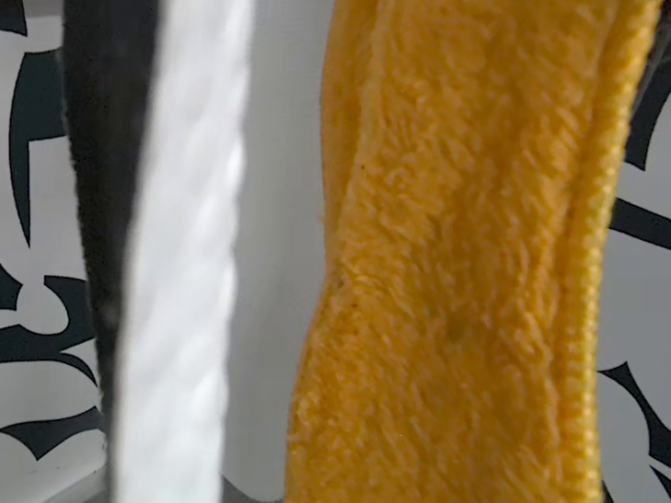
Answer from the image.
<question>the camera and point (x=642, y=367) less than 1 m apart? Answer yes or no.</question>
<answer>Yes.</answer>
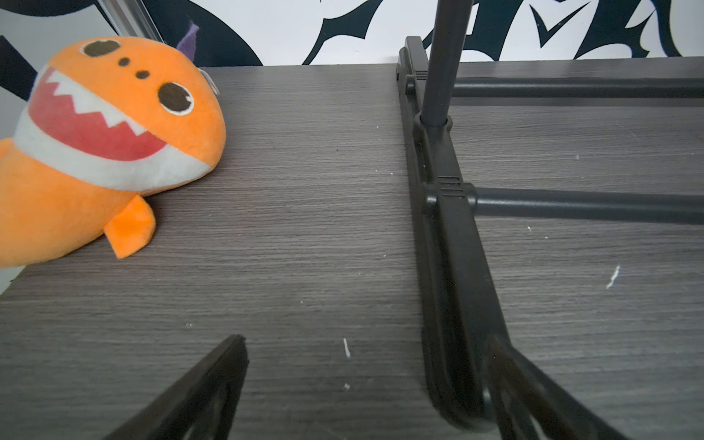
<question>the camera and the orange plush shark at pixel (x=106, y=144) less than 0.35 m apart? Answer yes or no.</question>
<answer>Yes.</answer>
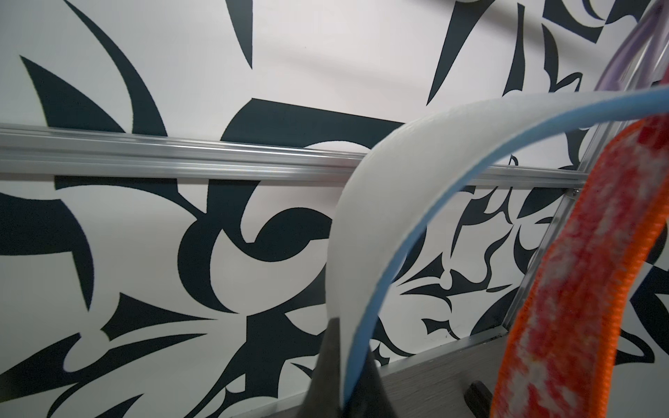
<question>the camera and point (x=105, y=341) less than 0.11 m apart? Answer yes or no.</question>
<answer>No.</answer>
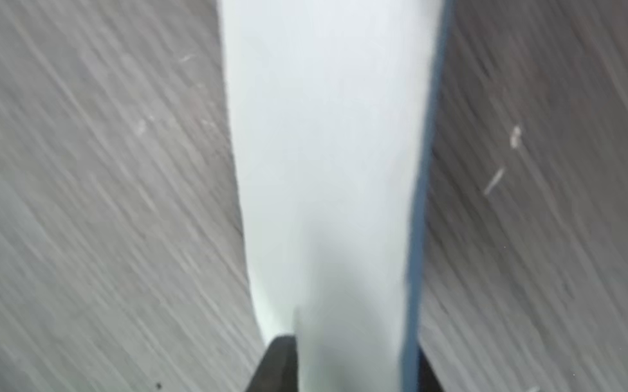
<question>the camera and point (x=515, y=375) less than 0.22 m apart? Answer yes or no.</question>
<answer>Yes.</answer>
